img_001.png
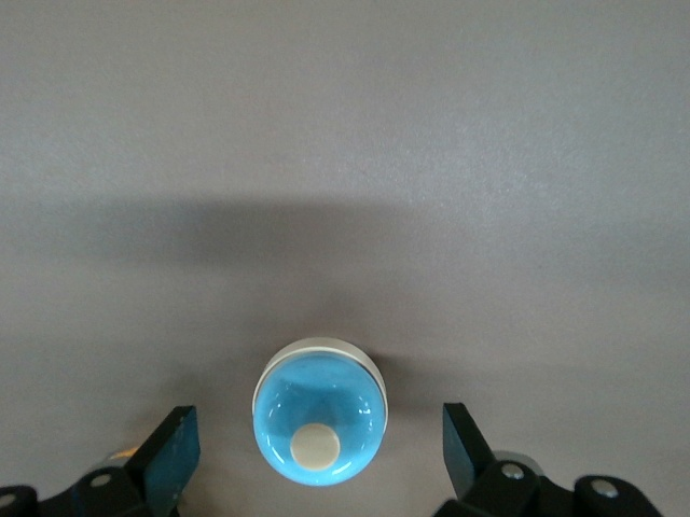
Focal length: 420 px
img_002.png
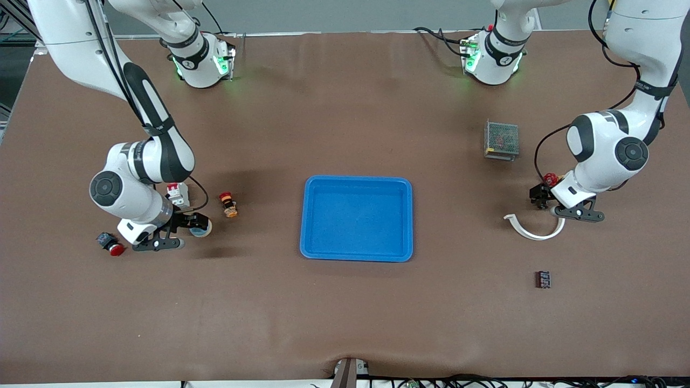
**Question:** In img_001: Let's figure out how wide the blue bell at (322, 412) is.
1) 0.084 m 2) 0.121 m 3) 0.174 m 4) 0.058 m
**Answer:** 4) 0.058 m

